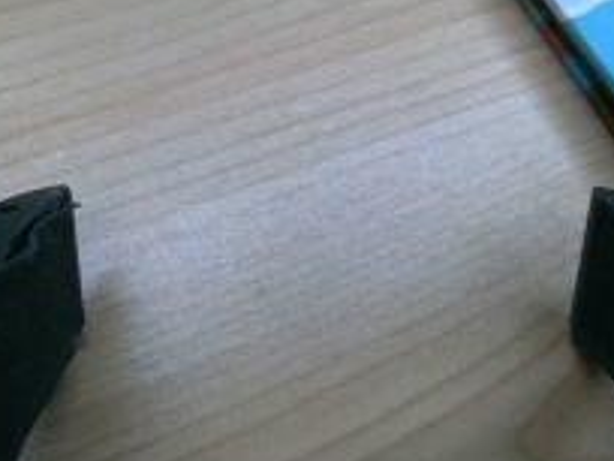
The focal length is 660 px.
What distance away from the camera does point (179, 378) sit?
0.098m

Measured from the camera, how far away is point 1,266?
6.9cm

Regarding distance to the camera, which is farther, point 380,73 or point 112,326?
point 380,73

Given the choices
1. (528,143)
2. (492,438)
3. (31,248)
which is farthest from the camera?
(528,143)

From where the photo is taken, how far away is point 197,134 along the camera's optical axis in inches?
4.54

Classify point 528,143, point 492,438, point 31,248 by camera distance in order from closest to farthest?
point 31,248
point 492,438
point 528,143

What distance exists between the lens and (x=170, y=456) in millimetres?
93

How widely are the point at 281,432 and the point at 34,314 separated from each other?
0.039 meters

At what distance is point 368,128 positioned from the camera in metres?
0.118

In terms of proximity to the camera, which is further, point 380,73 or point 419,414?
point 380,73

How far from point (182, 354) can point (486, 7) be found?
0.295ft

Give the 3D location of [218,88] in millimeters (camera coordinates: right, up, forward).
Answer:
(-17, 26, 120)

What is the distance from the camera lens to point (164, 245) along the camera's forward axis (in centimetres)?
10.6

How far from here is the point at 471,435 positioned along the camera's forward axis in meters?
0.097

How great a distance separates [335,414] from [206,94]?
61 millimetres

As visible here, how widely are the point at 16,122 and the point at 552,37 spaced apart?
0.335 feet

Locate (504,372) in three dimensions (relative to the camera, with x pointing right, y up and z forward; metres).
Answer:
(0.029, -0.021, 0.101)

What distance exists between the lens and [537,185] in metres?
0.115

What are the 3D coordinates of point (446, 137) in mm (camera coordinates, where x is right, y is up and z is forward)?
(25, 17, 118)

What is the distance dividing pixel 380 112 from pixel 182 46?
4.0 cm

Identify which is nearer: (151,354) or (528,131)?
(151,354)

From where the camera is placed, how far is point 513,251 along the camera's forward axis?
0.359 ft

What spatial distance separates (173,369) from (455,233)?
0.166ft
